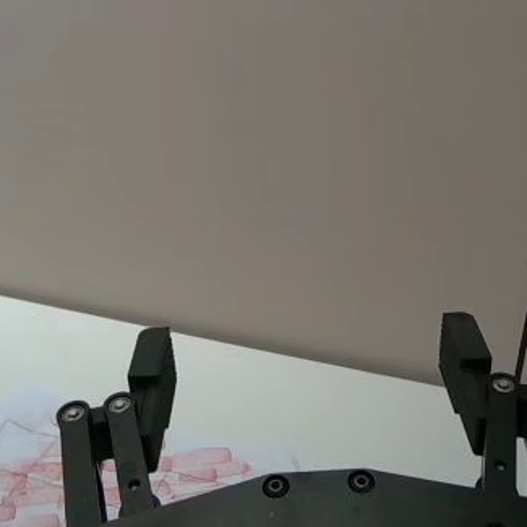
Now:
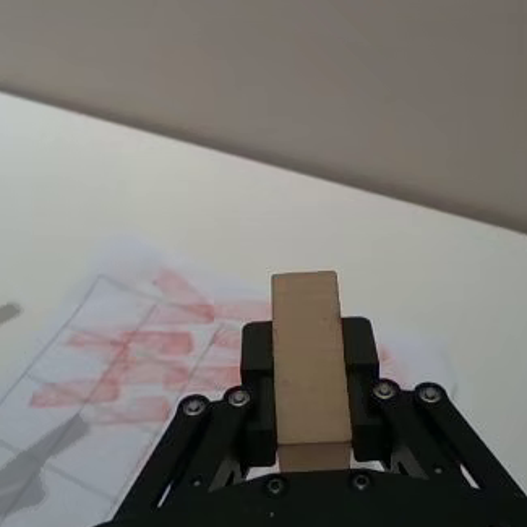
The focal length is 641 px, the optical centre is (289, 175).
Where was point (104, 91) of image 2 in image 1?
[23, 275]
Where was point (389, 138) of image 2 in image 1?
[254, 298]
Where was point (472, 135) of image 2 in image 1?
[314, 290]
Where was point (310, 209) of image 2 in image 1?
[192, 362]
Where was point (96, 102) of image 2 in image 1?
[15, 285]
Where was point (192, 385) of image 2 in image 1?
hidden
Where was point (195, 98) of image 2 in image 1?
[100, 275]
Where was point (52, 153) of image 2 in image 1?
out of view
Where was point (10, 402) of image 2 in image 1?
out of view
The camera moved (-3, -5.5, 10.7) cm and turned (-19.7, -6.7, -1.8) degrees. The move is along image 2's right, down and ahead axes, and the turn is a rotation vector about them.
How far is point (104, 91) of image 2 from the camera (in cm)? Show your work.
Same point in image 1: (23, 275)
Lens distortion: small
With the camera's turn undone = (23, 275) rotated by (19.7, 6.7, 1.8) degrees = (107, 46)
Disparity in y = 46 − 91 = -45 px
Pixels from centre = 46 − 175 = -129 px
Depth = (focal length × move down − pixels from centre × move ahead) / disparity = (641 × (-5.5) − (-129) × 10.7) / (-45) = (-3525.5 − (-1380.3)) / (-45) = -2145.2 / (-45) = 47.7 cm
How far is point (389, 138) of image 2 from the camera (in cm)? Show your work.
Same point in image 1: (254, 298)
Lens distortion: small
With the camera's turn undone = (254, 298) rotated by (19.7, 6.7, 1.8) degrees = (329, 75)
Disparity in y = 75 − 138 = -63 px
Pixels from centre = 75 − 175 = -100 px
Depth = (focal length × move down − pixels from centre × move ahead) / disparity = (641 × (-5.5) − (-100) × 10.7) / (-63) = (-3525.5 − (-1070)) / (-63) = -2455.5 / (-63) = 39.0 cm
